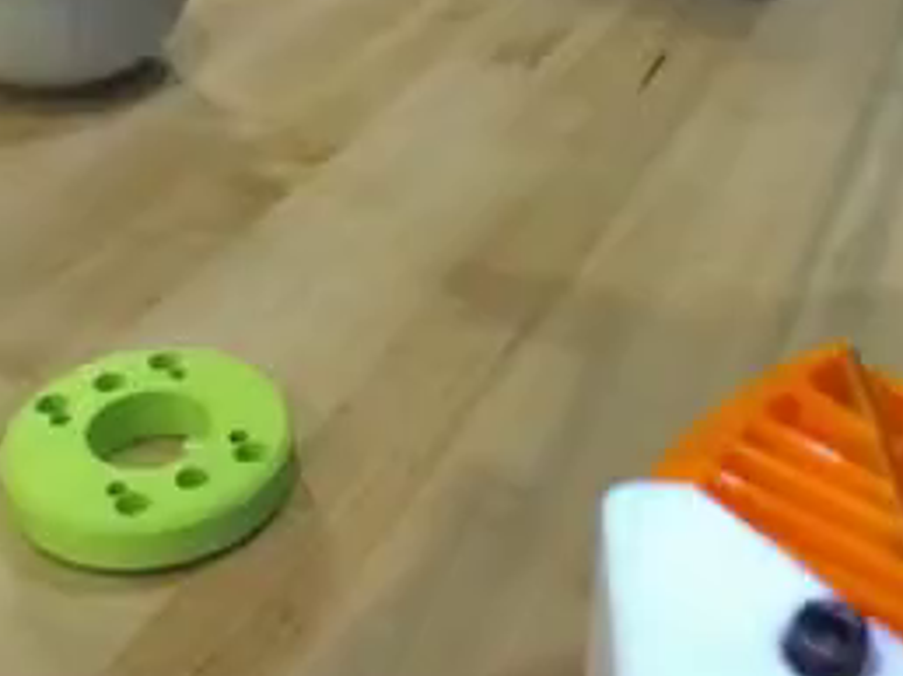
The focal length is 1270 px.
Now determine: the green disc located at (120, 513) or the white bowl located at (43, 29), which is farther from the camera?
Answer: The white bowl is farther.
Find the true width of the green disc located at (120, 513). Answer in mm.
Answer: I'd put it at 85 millimeters.
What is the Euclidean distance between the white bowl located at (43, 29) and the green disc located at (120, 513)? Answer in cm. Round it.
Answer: They're about 30 centimeters apart.
